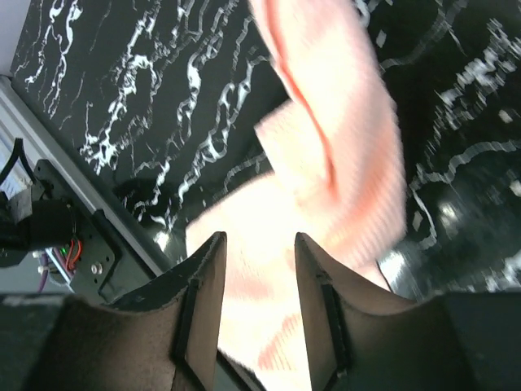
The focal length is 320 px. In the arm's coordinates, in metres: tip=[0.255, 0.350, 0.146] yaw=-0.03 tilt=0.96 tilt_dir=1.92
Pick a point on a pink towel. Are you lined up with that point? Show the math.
Pink towel: at (335, 187)
Where the gripper would land if it went straight down: (320, 224)
Error right in the image ≈ 0.012 m
Error up in the image ≈ 0.025 m
Image right, in the arm's axes = (cos(yaw), sin(yaw)) = (cos(-0.03), sin(-0.03)) = (1.000, -0.030)
Image up, in the arm's axes = (-sin(yaw), cos(yaw)) = (0.030, 1.000)
Move = error right × image right + error up × image up = 0.012 × (1.000, -0.030) + 0.025 × (0.030, 1.000) = (0.013, 0.025) m
Goal = tip + move = (0.255, 0.350) + (0.013, 0.025) = (0.268, 0.375) m
Length of the move = √(0.013² + 0.025²) = 0.028 m
Lined up (within 0.02 m)? 0.028 ≥ 0.02, so no
